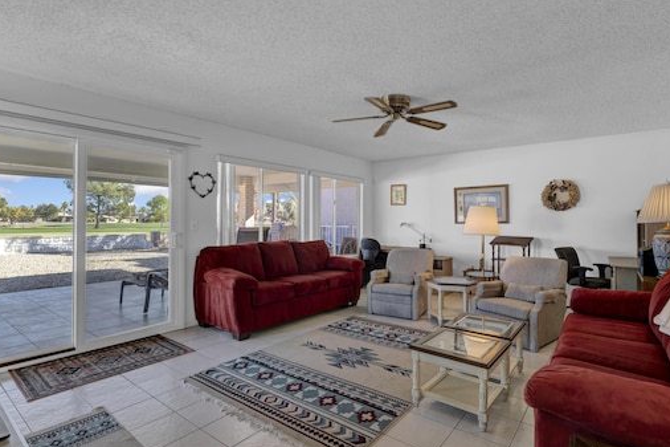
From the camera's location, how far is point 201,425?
2182 millimetres

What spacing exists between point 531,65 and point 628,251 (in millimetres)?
3535

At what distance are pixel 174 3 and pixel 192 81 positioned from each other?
1.19 meters

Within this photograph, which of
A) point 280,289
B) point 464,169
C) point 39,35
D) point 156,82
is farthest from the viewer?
point 464,169

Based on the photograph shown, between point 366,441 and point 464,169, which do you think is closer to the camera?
point 366,441

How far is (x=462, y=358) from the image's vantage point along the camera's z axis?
200 cm

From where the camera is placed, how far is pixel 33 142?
11.3 feet

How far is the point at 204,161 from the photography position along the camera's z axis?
4483 mm

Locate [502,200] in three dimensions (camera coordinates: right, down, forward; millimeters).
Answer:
(2823, -373, 5499)

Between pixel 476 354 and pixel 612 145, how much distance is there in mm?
4442

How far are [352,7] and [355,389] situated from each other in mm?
2531

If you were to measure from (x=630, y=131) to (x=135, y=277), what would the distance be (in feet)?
21.9

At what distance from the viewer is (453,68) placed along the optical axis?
2.76 m

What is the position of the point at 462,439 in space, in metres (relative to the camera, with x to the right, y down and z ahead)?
(0.75, 1.26, 1.88)

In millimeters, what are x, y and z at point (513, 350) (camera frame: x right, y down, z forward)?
(1718, 1223, 3088)

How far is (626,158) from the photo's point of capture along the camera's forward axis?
4.47 metres

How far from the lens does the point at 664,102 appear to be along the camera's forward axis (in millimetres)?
3333

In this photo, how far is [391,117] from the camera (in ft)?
12.5

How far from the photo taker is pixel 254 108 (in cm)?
395

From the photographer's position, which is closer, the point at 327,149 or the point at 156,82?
the point at 156,82

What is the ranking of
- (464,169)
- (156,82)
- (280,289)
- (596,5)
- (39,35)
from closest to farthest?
(596,5) < (39,35) < (156,82) < (280,289) < (464,169)

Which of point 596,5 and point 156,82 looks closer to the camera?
point 596,5

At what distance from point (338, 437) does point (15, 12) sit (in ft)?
10.4
